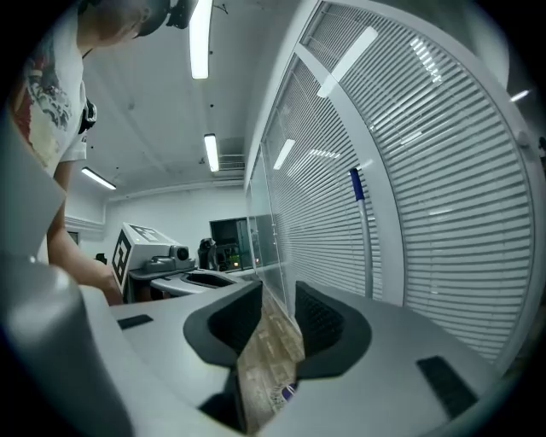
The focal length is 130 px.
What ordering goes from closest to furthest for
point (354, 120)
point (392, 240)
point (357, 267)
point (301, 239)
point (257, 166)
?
point (392, 240), point (354, 120), point (357, 267), point (301, 239), point (257, 166)

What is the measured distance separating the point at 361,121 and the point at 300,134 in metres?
0.495

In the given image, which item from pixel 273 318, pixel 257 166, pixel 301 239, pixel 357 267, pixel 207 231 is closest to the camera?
pixel 357 267

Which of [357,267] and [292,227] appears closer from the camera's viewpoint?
[357,267]

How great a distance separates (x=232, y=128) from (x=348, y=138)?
3291mm

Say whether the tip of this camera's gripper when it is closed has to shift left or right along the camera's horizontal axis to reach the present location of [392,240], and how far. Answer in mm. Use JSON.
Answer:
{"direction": "right", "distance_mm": 396}

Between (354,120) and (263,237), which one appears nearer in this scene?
(354,120)

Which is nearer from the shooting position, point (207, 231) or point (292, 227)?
point (292, 227)

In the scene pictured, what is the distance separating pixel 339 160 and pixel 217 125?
10.752 ft

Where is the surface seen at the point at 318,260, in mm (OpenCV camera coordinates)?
(278, 274, 791)

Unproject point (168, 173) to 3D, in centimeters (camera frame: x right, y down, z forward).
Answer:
(-353.1, -147.8, 340.2)

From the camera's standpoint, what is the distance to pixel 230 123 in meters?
2.591

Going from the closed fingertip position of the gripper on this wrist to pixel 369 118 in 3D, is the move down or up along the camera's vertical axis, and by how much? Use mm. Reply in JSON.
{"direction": "up", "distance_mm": 423}

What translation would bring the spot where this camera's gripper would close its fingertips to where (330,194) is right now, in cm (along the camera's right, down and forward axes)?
(28.9, -17.8, 52.2)

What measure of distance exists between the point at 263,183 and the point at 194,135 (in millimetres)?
2430

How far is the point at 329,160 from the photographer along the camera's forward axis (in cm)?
59.3

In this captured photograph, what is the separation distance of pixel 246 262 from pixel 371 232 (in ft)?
14.430

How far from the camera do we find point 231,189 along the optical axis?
4230 millimetres

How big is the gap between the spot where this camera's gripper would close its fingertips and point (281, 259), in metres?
1.411

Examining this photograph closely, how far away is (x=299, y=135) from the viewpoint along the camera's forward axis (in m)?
0.806

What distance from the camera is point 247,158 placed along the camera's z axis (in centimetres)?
289.0

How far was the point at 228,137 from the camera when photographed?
3.009 metres

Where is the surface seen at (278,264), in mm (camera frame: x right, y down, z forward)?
(36, 574, 1567)

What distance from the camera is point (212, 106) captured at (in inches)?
79.17

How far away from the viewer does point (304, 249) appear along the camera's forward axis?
96.0 cm

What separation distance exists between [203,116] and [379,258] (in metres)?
3.493

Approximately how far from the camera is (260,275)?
311.0 cm
